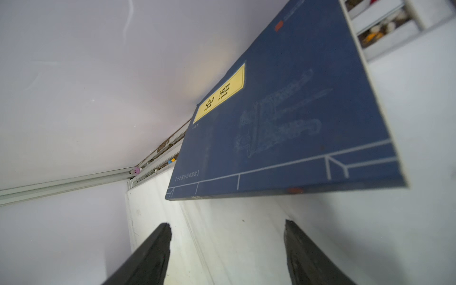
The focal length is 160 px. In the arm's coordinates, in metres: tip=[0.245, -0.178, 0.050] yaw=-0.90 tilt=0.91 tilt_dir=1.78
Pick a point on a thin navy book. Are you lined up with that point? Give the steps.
Thin navy book: at (284, 111)
Spot straight below the gripper: (267, 206)
Offset right in the picture ≈ 0.019 m
Offset up in the picture ≈ 0.066 m
Picture right, in the arm's axes = (cos(yaw), sin(yaw)) = (cos(-0.90), sin(-0.90)) = (0.622, -0.783)
Picture up, in the arm's axes = (-sin(yaw), cos(yaw)) = (0.783, 0.622)
Move = offset right * picture right + offset up * picture up = 0.019 * (0.622, -0.783) + 0.066 * (0.783, 0.622) = (0.063, 0.026) m
Goal = tip + move = (0.245, -0.178) + (0.063, 0.026) = (0.308, -0.152) m
Distance to move = sqrt(0.063^2 + 0.026^2) = 0.068 m
Lined up (within 0.02 m)? 0.068 >= 0.02, so no
